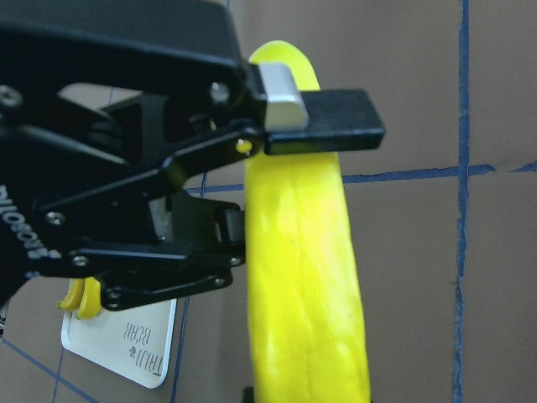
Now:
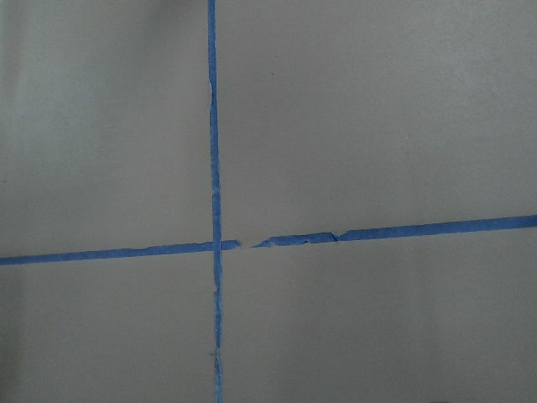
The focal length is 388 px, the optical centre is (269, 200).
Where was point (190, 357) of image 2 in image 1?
[426, 283]
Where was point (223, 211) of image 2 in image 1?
[473, 134]
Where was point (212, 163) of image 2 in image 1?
[461, 84]
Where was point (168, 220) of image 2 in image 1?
[404, 146]
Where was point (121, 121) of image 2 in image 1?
[356, 53]
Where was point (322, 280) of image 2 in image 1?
out of view
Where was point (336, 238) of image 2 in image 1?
out of view
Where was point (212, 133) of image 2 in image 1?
[462, 52]
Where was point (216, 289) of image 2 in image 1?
[461, 215]
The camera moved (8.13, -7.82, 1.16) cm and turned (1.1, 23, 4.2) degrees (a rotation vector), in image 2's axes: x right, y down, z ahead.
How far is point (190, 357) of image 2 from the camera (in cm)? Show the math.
In image 1: (426, 283)
Lens distortion: small
Corrected for the turn = (426, 283) rotated by (-1.1, -23, -4.2) degrees = (268, 279)
Disparity in x = 268 - 190 = 78 px
Pixels from centre = 268 - 269 = -1 px
Depth = (focal length * move right - pixels from centre * move ahead) / disparity = (388 * 8.13 - (-1) * 1.16) / 78 = (3154.44 - (-1.16)) / 78 = 3155.6 / 78 = 40.5 cm
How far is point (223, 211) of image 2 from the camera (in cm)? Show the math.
In image 1: (473, 134)
Lens distortion: small
Corrected for the turn = (473, 134) rotated by (-1.1, -23, -4.2) degrees = (297, 141)
Disparity in x = 297 - 223 = 74 px
Pixels from centre = 297 - 269 = 28 px
Depth = (focal length * move right - pixels from centre * move ahead) / disparity = (388 * 8.13 - 28 * 1.16) / 74 = (3154.44 - 32.48) / 74 = 3121.96 / 74 = 42.2 cm
